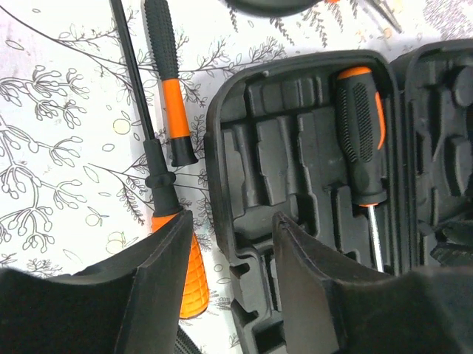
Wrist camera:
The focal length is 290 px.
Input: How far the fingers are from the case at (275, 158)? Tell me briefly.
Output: Around 4.7 cm, I'd say.
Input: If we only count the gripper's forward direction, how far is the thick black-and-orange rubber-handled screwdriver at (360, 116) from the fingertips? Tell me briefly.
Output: Still 7.3 cm.
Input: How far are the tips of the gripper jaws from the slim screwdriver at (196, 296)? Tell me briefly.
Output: Distance is 5.5 cm.
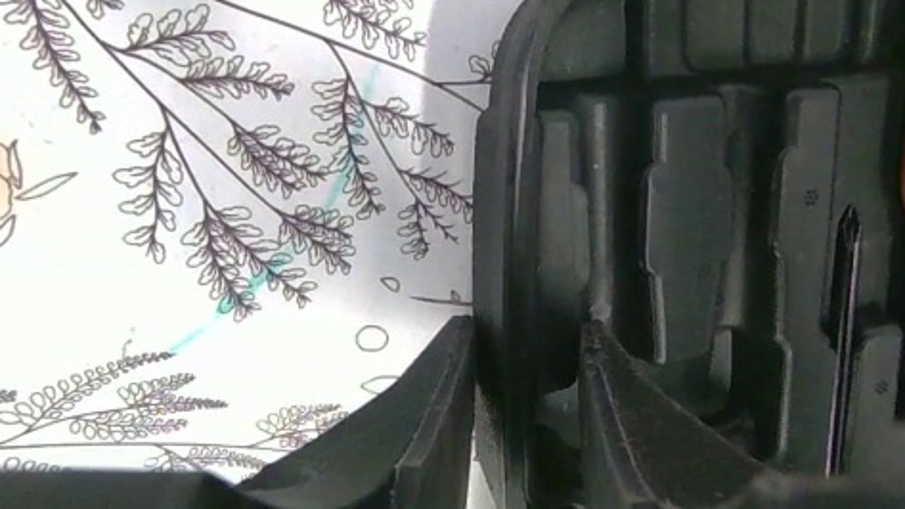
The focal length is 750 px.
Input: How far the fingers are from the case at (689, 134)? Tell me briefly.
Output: Around 5.1 cm, I'd say.
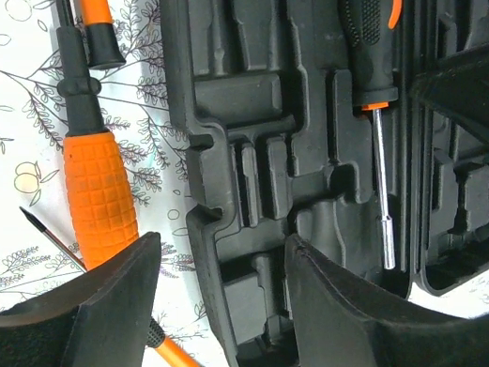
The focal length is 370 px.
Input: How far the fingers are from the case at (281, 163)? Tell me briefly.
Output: Around 5.6 cm, I'd say.
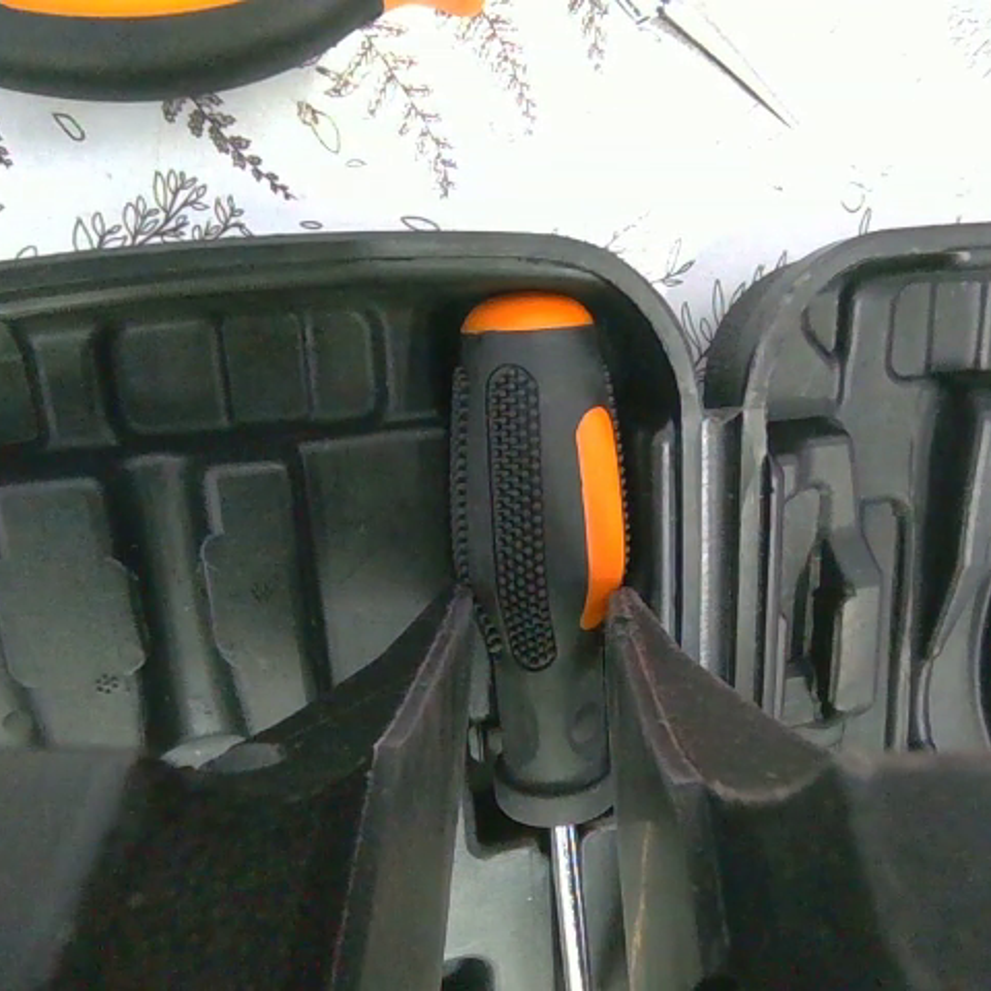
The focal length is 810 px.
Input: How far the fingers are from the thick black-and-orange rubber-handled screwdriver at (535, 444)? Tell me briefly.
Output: Around 3.3 cm, I'd say.
